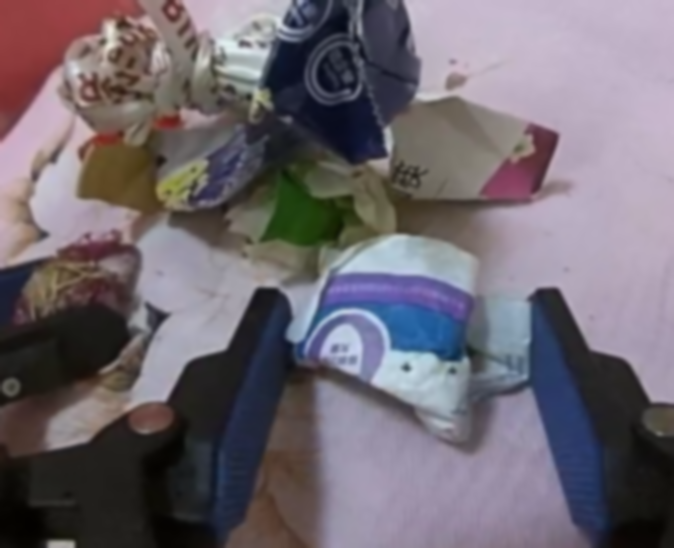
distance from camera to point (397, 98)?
Along the camera's viewing axis, point (397, 98) is 9.8 cm out.
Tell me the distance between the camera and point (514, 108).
In camera coordinates, point (514, 108) has a depth of 17.6 cm.
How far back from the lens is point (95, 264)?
The camera's distance to point (95, 264) comes out to 17.1 cm.
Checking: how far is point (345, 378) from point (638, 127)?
The vector from point (345, 378) to point (638, 127) has a length of 10.3 cm.
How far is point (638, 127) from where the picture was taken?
Seen from the camera, point (638, 127) lies at a depth of 14.9 cm.
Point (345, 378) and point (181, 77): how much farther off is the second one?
The distance from the camera to point (181, 77) exceeds that to point (345, 378) by 4.3 cm.
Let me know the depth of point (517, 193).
Point (517, 193) appears at a camera distance of 14.9 cm.
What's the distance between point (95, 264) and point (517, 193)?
Point (517, 193) lies at a distance from point (95, 264) of about 12.0 cm.
